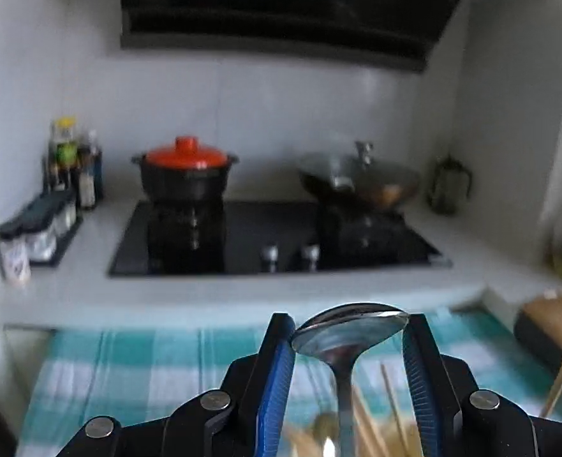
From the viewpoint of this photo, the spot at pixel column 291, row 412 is 524 millimetres away.
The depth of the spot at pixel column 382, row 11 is 917 millimetres.
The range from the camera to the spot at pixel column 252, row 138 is 1157 millimetres.
